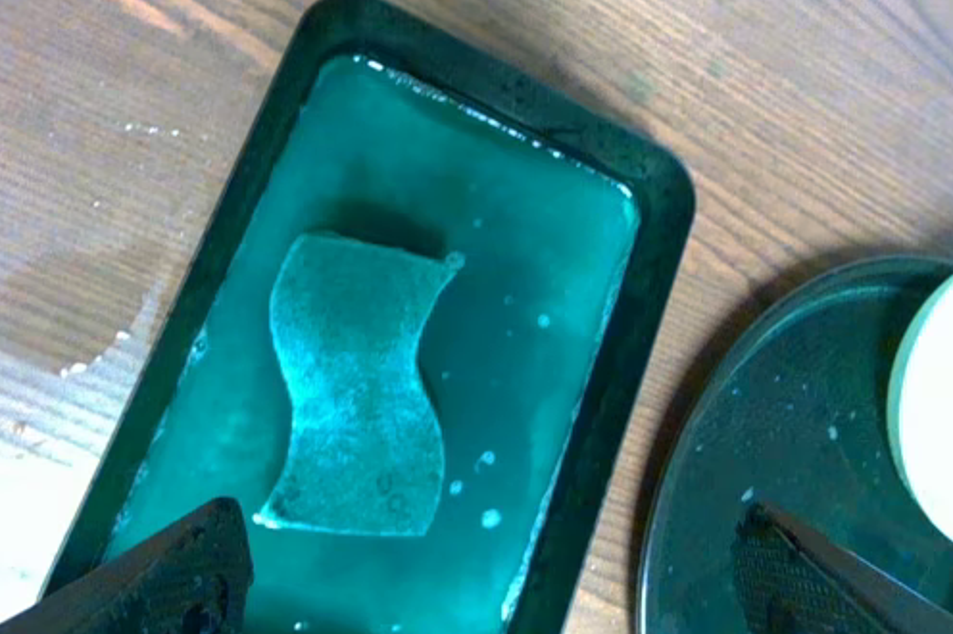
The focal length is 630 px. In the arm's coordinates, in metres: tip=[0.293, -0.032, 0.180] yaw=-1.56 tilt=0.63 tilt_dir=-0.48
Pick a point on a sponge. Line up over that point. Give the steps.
Sponge: at (354, 410)
Going straight down, the gripper lands at: (357, 432)
Gap right in the image ≈ -0.002 m
Gap up in the image ≈ 0.009 m
Image right, in the arm's axes = (cos(yaw), sin(yaw)) = (cos(-1.56), sin(-1.56)) = (0.011, -1.000)
Image up, in the arm's axes = (-sin(yaw), cos(yaw)) = (1.000, 0.011)
Move = gap right × image right + gap up × image up = -0.002 × (0.011, -1.000) + 0.009 × (1.000, 0.011) = (0.009, 0.002) m
New position = tip + move = (0.293, -0.032) + (0.009, 0.002) = (0.302, -0.030) m
Length of the move = √(0.009² + 0.002²) = 0.009 m
Already lined up (within 0.02 m)? 0.009 < 0.02, so yes
